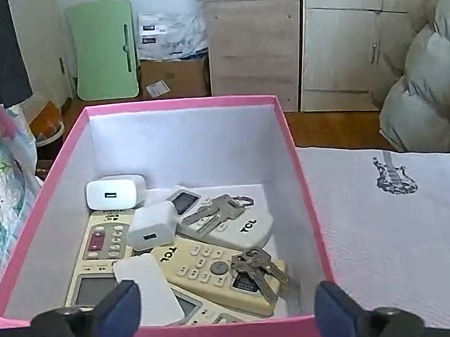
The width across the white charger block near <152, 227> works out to 5 centimetres.
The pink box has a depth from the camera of 49 centimetres.
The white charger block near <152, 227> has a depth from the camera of 41 centimetres.
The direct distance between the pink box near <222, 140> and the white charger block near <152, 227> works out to 13 centimetres.
